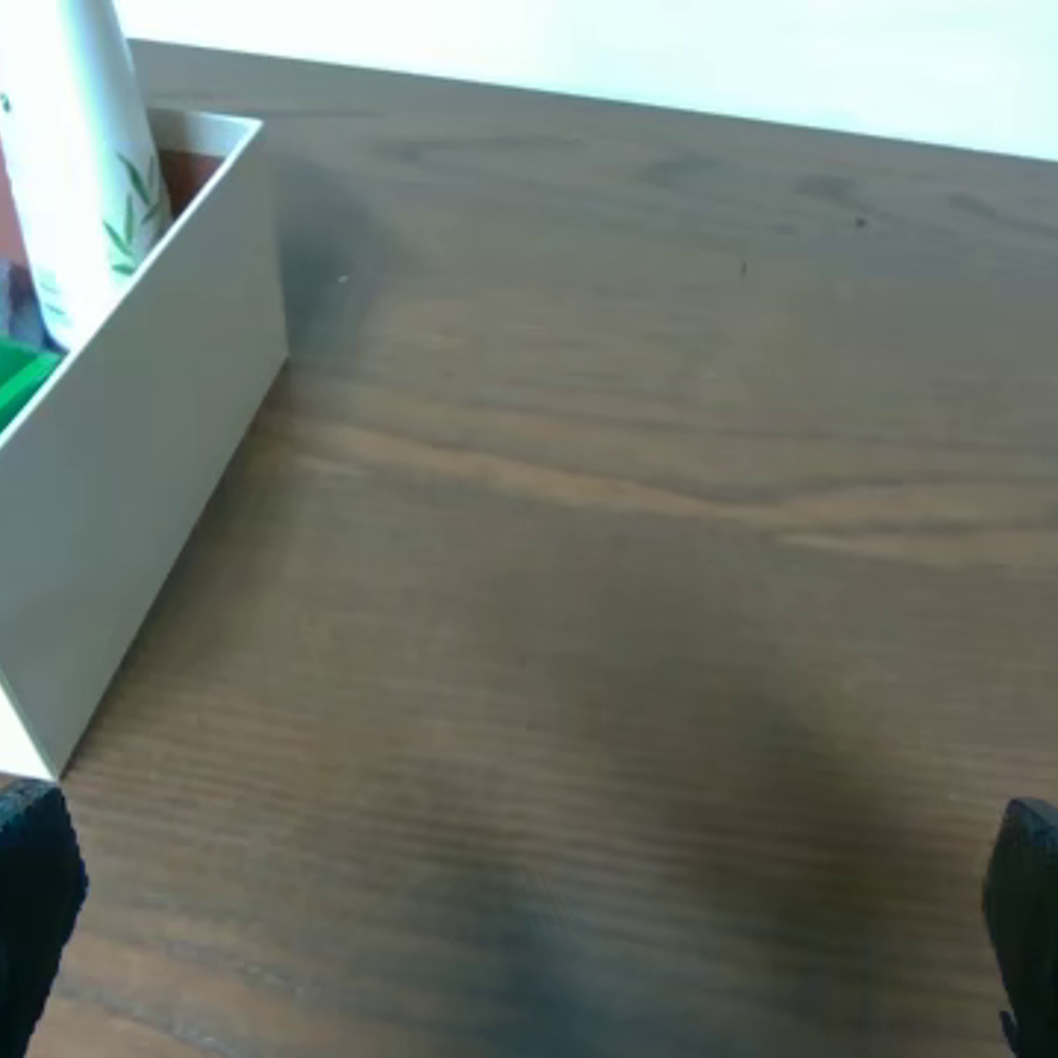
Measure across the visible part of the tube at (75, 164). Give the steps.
Physical size ~ 4.1 cm
Edge pixels: (11, 179), (155, 147)
Apparent size = sqrt((155 - 11)**2 + (179 - 147)**2) = 148 px
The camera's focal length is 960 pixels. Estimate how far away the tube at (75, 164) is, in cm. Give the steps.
Depth = focal length * physical size / apparent size = 960 * 4.1 / 148 = 26.6 cm
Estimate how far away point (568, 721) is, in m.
0.265
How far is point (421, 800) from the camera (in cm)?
24.5
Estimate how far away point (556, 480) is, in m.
0.332
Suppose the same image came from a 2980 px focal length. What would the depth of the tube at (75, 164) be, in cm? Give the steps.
Depth = focal length * physical size / apparent size = 2980 * 4.1 / 148 = 82.6 cm
